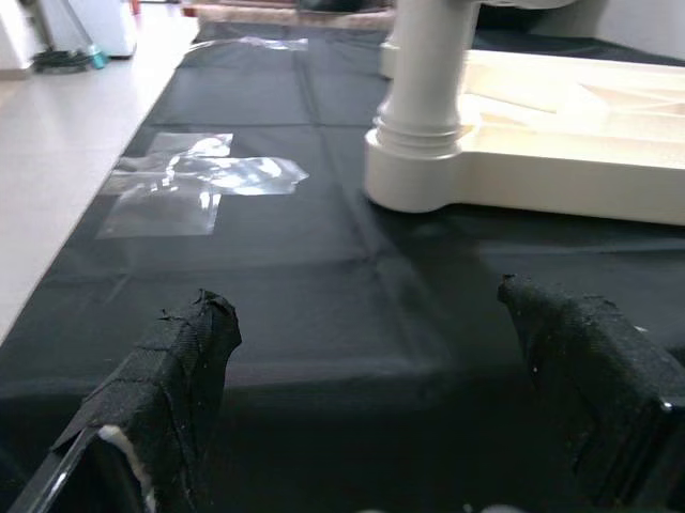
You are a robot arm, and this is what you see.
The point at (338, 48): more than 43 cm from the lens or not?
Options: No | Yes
Yes
